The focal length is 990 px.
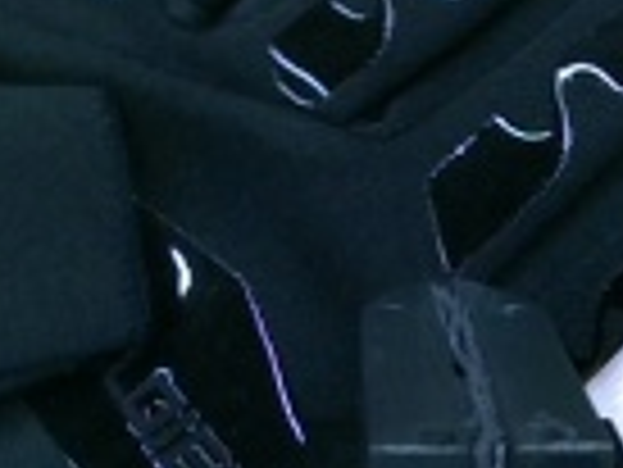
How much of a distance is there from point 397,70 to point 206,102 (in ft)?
0.075

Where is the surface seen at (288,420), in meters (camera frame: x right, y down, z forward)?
(-0.002, 0.018, 0.093)

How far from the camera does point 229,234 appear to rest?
11.5cm

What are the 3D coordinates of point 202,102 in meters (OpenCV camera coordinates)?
(-0.012, -0.015, 0.117)

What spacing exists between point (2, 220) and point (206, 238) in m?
0.023

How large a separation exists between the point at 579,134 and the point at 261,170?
38 millimetres

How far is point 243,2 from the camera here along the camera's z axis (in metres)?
0.124

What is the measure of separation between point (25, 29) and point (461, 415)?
0.075 metres

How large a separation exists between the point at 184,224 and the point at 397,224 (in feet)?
0.081

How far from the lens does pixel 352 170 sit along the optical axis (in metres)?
0.115

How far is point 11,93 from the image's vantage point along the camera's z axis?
116 mm

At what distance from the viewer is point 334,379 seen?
93mm

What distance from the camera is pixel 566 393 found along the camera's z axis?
0.261 ft

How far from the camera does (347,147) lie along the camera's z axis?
0.116 m

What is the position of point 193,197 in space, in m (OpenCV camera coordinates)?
(-0.014, -0.004, 0.116)

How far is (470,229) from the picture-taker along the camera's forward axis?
0.113 meters

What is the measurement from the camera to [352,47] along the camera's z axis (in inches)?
4.75
